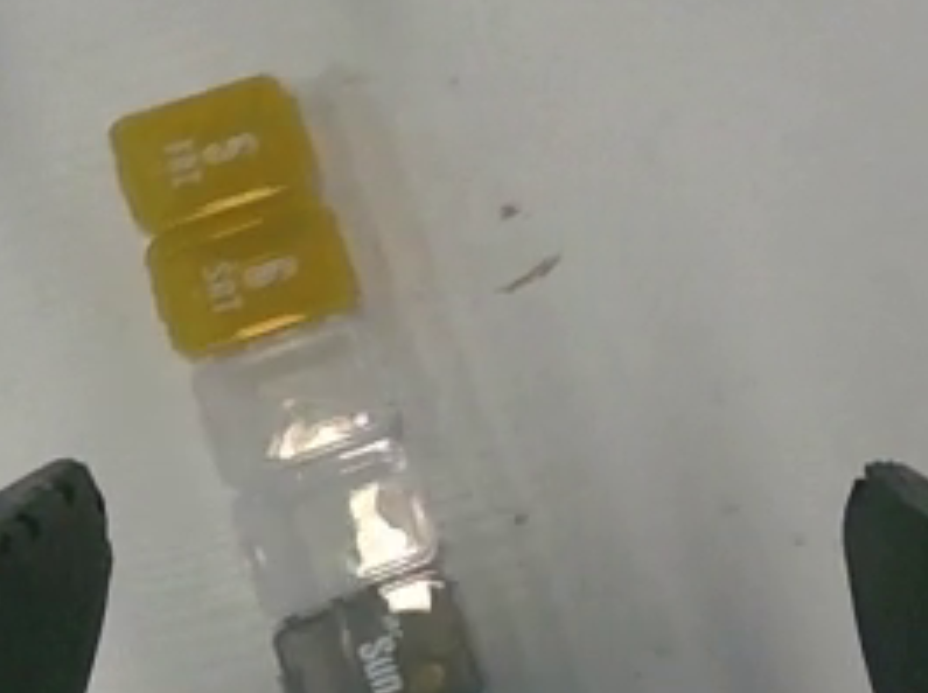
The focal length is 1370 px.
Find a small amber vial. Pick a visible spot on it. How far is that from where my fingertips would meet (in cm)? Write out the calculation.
Where the fingertips would meet: at (478, 493), depth ≈ 14.9 cm
Small amber vial: at (243, 278), depth ≈ 29.4 cm
Ahead = object depth − fingertip depth = 29.4 − 14.9 = 14.5 cm
Right of the fingertips ≈ -5.2 cm
Down from the fingertips ≈ -2.9 cm
Total distance = √(ahead² + right² + down²) = √(14.5² + (-5.2)² + (-2.9)²) = 15.7 cm
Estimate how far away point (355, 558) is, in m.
0.28
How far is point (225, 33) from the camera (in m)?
0.33
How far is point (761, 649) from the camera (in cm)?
30.3
